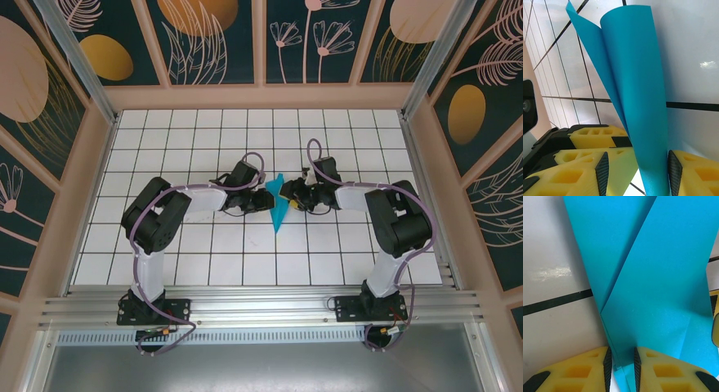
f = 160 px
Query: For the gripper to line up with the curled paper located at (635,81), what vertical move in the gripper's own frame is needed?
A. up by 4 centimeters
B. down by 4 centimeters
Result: A
